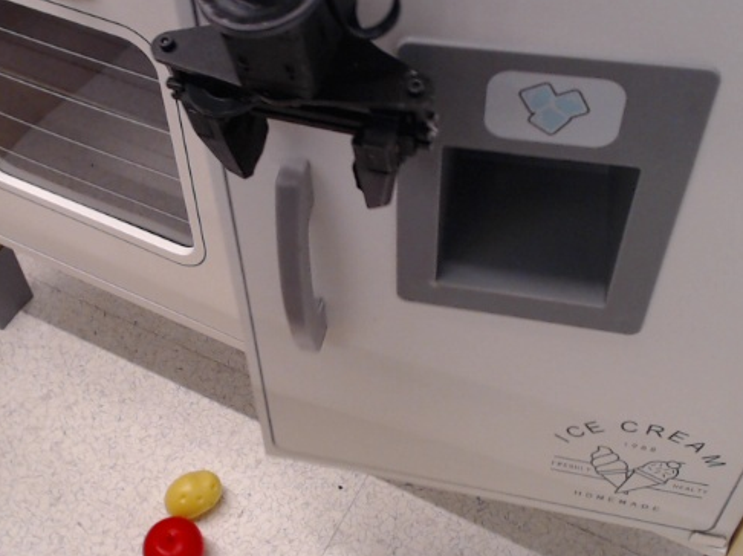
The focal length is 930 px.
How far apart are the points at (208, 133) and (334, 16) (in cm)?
7.2
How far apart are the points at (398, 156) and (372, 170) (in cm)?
1.0
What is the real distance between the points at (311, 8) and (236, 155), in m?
0.101
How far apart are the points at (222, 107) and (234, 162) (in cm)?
3.2
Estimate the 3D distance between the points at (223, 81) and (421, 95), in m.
0.069
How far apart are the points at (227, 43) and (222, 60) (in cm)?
2.8
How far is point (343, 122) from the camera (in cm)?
32.7
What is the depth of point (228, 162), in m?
0.368
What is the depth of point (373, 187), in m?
0.342
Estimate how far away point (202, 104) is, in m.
0.335
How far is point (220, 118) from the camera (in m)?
0.341
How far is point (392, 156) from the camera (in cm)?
32.1
